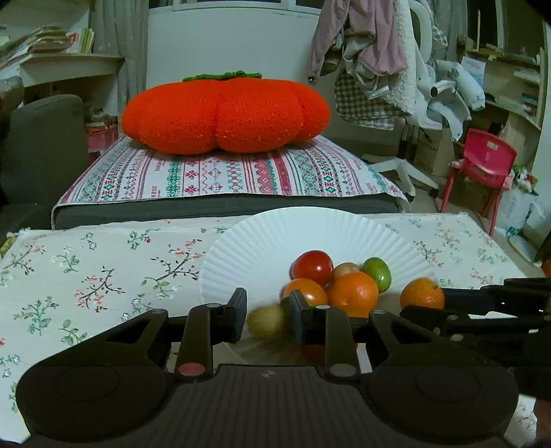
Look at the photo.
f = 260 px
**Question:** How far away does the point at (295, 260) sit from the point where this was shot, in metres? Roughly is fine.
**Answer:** 0.26 meters, roughly.

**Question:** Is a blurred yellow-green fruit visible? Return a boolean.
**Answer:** True

